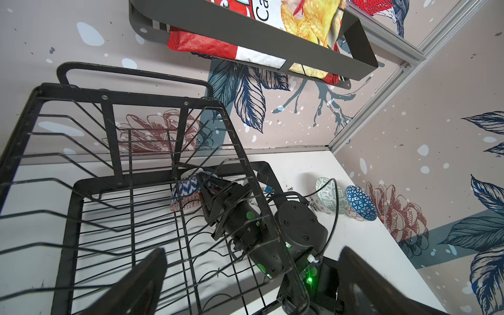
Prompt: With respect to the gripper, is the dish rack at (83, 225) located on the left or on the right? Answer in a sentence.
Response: The dish rack at (83, 225) lies to the gripper's left.

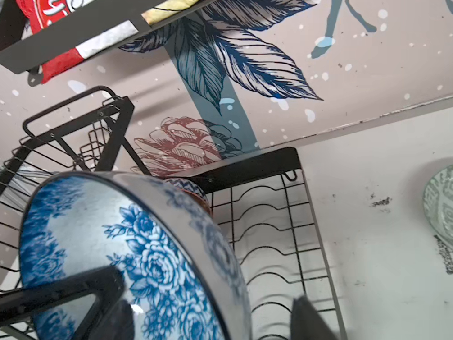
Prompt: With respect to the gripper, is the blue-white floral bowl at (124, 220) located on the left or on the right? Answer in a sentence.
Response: The blue-white floral bowl at (124, 220) lies to the gripper's left.

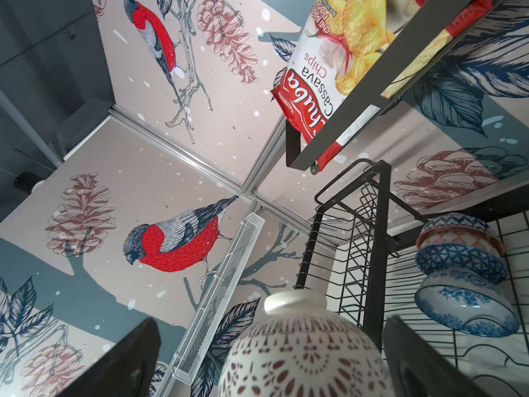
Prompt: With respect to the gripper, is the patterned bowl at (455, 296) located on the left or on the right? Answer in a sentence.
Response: The patterned bowl at (455, 296) lies to the gripper's right.

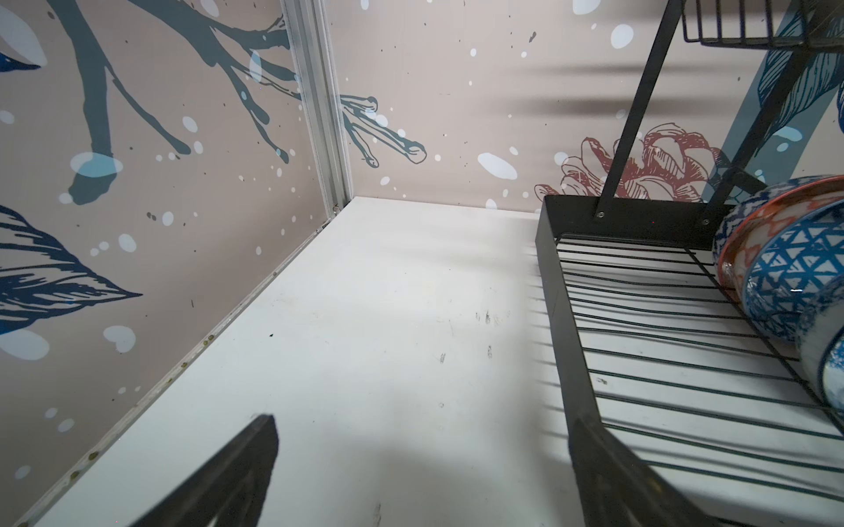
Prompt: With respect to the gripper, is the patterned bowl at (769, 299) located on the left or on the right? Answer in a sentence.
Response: The patterned bowl at (769, 299) lies to the gripper's right.

